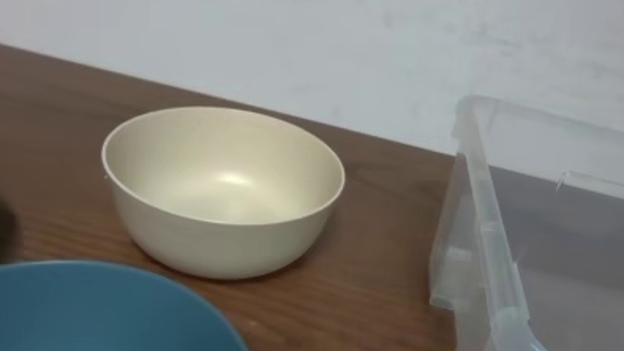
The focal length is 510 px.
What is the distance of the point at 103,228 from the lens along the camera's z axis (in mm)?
385

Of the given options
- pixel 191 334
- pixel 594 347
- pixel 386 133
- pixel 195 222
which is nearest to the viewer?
pixel 191 334

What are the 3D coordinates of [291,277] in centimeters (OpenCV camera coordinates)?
(-1.4, 7.4, 36.8)

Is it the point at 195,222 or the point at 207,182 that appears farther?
the point at 207,182

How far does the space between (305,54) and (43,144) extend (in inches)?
10.89

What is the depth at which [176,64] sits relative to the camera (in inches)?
24.40

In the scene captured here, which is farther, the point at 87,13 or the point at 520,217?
the point at 87,13

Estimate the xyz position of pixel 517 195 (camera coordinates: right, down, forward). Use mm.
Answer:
(164, 16, 397)

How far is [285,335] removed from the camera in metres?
0.320

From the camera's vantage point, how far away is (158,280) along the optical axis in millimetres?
271

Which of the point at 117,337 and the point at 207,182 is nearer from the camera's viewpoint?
the point at 117,337

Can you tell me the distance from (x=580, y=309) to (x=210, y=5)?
47.6 centimetres

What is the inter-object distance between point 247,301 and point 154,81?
0.380 metres

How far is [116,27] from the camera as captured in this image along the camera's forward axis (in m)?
0.615

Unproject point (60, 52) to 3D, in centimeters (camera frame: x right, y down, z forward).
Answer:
(-29.5, -14.3, 64.1)

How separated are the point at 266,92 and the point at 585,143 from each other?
1.187 ft

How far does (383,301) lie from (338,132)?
0.282m

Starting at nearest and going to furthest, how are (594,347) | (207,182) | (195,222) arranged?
1. (195,222)
2. (594,347)
3. (207,182)

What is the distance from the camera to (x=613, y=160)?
0.370 metres

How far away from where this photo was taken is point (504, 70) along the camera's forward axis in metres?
0.548

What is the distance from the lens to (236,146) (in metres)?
0.447

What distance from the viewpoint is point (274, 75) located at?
23.70 inches

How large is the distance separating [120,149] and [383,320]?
22.2 centimetres
